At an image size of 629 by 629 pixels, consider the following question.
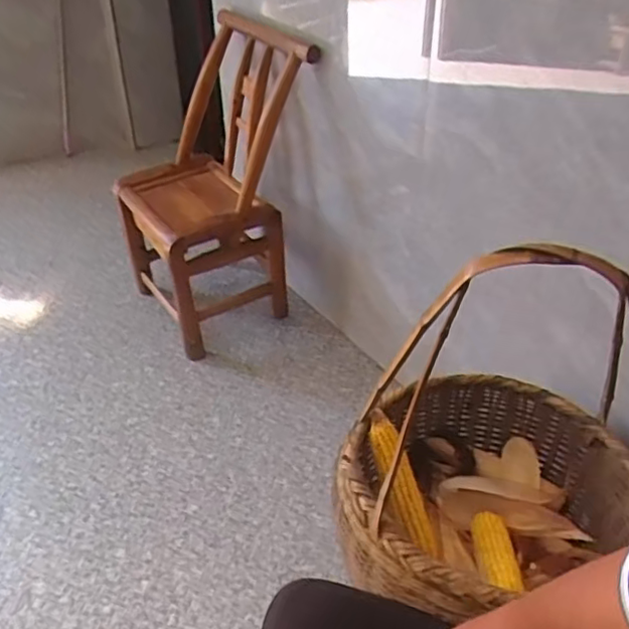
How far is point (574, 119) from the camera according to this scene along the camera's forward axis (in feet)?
2.488

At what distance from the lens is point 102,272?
166.1cm

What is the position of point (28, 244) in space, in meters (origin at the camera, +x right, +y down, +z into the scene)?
(-0.782, -0.193, 1.776)

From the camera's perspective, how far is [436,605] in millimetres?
672

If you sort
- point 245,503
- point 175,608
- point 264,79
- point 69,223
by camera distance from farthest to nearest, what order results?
point 69,223, point 264,79, point 245,503, point 175,608

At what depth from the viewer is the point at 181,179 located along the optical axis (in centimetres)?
141.5

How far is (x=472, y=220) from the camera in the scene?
3.220 feet

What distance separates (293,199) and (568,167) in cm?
75.1

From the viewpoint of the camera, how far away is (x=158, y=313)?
1.511 m

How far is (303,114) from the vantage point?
4.224ft

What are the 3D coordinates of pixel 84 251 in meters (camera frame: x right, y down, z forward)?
(-0.614, -0.169, 1.727)

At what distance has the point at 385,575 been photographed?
70.7 cm

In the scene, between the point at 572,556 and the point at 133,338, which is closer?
the point at 572,556

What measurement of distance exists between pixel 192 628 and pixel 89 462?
388 millimetres

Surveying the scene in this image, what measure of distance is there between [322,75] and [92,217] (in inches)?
37.70

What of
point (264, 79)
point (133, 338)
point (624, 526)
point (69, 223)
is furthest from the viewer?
point (69, 223)

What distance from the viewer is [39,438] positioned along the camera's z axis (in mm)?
1226

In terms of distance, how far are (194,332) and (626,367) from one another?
2.819ft

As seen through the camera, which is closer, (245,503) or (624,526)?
(624,526)

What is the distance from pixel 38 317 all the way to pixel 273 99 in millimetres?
748

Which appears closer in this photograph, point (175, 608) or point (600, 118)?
point (600, 118)

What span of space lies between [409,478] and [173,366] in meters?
0.701

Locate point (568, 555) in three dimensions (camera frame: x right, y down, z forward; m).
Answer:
(0.343, 0.325, 0.856)
